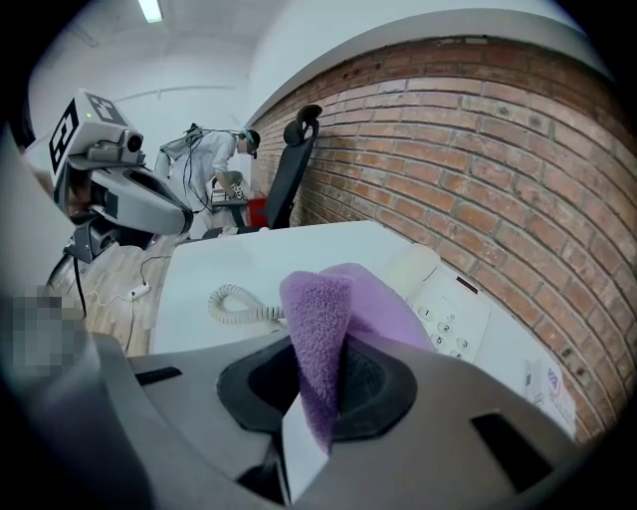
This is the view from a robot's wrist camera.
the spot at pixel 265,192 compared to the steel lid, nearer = Can't see any steel lid
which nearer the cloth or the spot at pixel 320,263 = cloth
